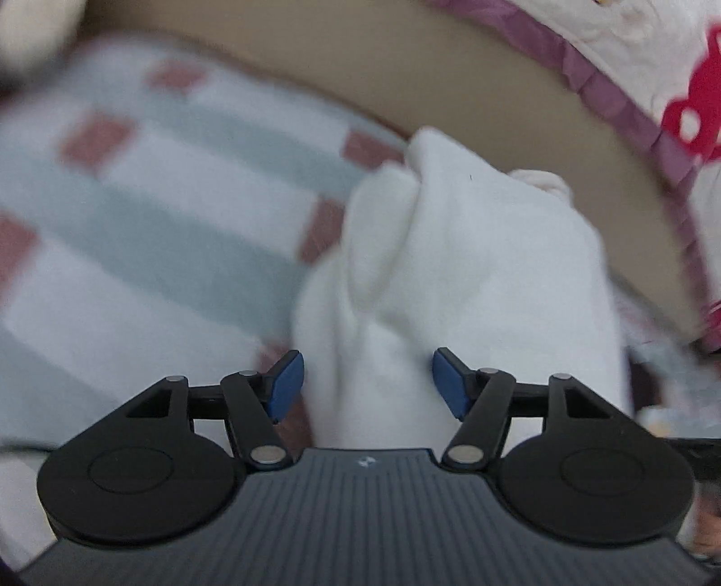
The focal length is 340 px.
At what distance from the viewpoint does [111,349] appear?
0.461 ft

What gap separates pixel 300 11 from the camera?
0.885ft

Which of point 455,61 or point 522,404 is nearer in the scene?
point 522,404

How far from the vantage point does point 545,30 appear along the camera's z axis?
0.230m

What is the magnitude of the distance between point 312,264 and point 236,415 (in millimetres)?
159

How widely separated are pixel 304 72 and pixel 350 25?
0.079 metres

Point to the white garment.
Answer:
(450, 271)

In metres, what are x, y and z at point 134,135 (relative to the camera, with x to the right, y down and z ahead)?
(-0.191, -0.124, 0.212)

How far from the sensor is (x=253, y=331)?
0.185 m

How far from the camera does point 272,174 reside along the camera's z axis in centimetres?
25.5

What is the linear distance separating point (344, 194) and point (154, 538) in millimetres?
270

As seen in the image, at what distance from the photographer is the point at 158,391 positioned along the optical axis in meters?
0.082

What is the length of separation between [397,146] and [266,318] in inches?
10.04

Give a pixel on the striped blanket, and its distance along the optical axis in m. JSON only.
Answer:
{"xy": [157, 217], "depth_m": 0.191}

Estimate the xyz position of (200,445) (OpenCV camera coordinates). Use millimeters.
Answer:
(-35, 34, 61)

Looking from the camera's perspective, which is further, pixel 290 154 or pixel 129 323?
pixel 290 154

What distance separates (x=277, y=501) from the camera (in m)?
0.049

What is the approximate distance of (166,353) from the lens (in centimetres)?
15.5

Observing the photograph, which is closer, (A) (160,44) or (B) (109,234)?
(B) (109,234)
